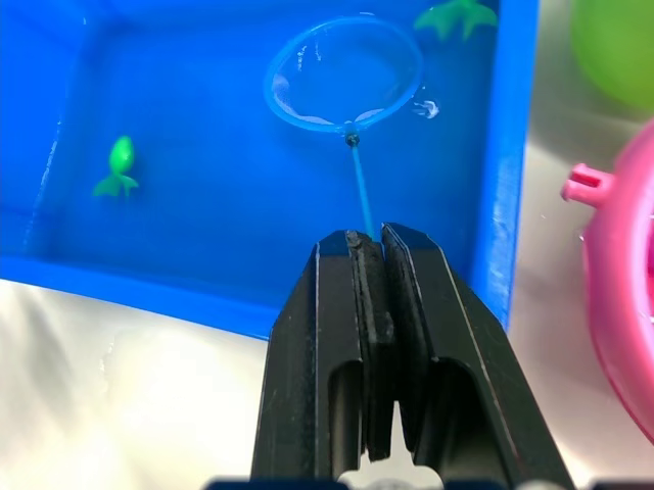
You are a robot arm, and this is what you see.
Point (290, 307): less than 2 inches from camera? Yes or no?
no
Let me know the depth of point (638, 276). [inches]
4 inches from the camera.
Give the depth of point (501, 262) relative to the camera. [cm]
10 centimeters.
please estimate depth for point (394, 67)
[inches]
Approximately 7 inches.
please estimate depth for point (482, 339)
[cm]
Roughly 6 centimeters.
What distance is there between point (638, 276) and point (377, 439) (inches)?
Around 3 inches, point to point.
